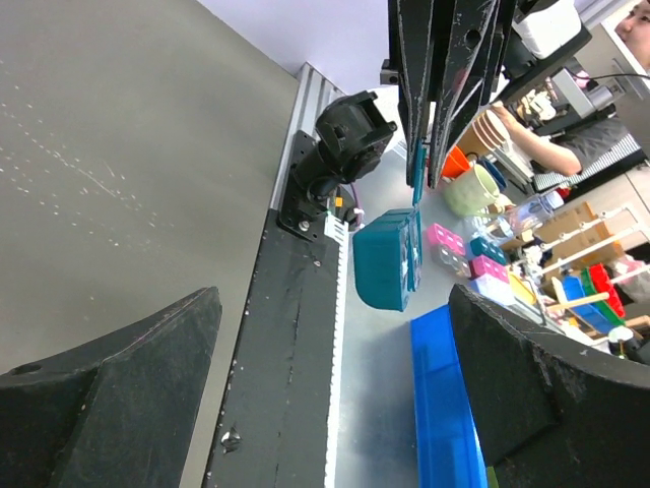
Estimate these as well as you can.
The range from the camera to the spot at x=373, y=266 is 0.183 meters.
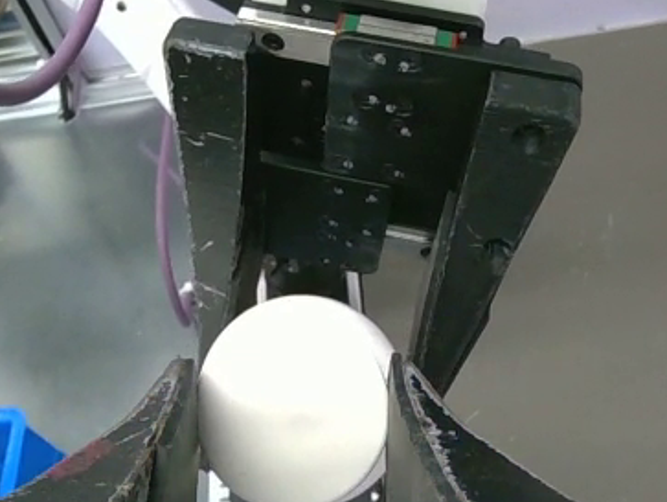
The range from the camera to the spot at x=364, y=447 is 0.136 meters.
